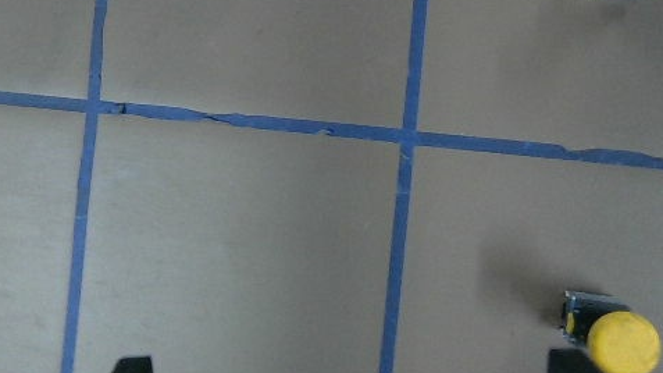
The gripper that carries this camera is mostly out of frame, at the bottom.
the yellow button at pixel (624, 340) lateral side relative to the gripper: Right.
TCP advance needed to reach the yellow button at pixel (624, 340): 202 millimetres.
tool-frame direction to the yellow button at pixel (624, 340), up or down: Down.
